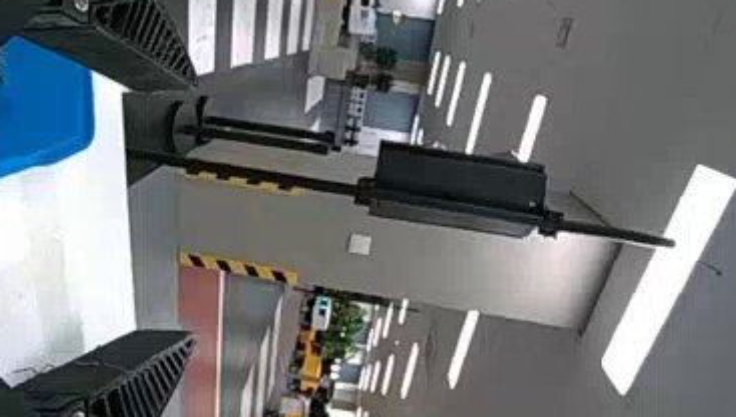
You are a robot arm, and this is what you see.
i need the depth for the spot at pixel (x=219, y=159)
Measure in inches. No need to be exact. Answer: 104
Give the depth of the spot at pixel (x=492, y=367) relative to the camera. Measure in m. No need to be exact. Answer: 4.27
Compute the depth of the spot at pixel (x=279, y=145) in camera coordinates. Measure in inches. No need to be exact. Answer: 99
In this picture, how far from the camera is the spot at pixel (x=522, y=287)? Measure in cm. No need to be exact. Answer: 274
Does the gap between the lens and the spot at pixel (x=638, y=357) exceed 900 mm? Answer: yes
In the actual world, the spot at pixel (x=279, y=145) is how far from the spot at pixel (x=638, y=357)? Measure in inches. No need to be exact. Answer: 88
